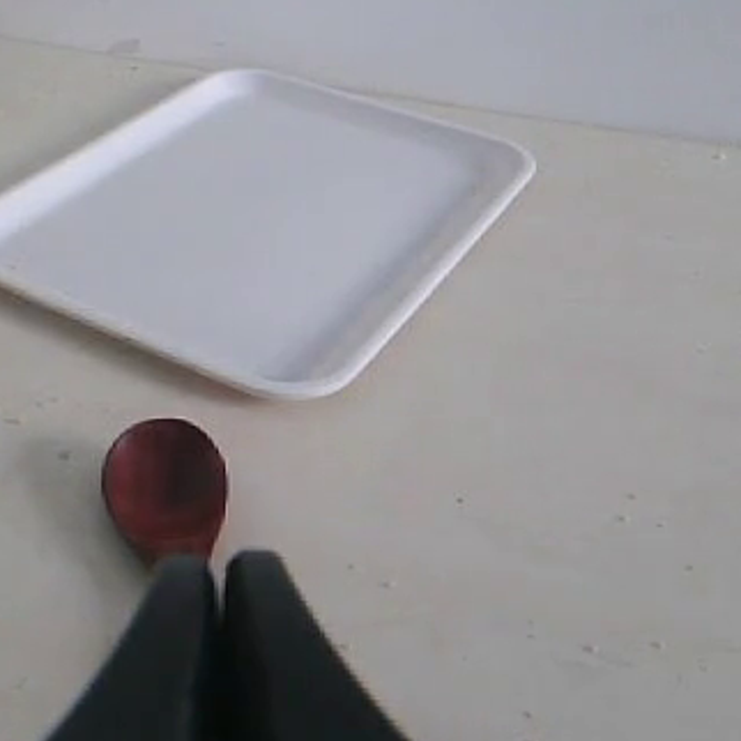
To line the gripper up with the tray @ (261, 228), it needs to move 2.1 centimeters right.
The remaining forward travel before the fingers are even with the spoon is 23.4 centimeters.
The off-center distance of the spoon from the gripper centerline is 1.8 centimeters left.
Along the gripper's pointing direction, the tray lies ahead of the fingertips by 41.6 centimeters.
